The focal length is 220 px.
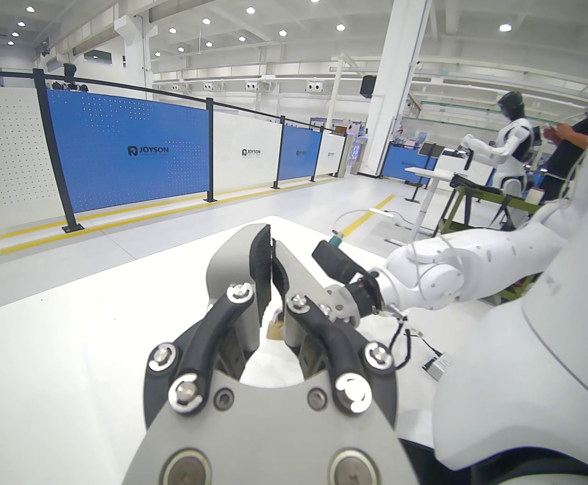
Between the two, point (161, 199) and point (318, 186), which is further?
point (318, 186)

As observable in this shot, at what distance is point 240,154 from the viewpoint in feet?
9.701

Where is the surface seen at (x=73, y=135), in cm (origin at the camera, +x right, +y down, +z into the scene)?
(-152.5, -81.4, 152.2)

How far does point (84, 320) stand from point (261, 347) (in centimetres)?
31.9

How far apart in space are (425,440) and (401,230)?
2822 millimetres

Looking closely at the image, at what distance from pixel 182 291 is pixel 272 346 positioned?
0.230 metres

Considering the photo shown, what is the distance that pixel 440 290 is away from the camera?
1.038 ft

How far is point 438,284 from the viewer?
31.2 cm

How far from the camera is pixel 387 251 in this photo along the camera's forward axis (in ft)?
7.498

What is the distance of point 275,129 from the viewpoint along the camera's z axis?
331.2cm

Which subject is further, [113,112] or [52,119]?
[113,112]

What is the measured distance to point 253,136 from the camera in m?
3.013

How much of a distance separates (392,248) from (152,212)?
2543 mm

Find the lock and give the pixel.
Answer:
(274, 327)

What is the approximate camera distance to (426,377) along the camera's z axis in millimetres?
983

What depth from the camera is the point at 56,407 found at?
0.251 m

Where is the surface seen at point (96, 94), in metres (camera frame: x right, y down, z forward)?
(-1.373, -1.138, 1.537)

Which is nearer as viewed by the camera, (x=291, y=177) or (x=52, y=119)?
(x=52, y=119)
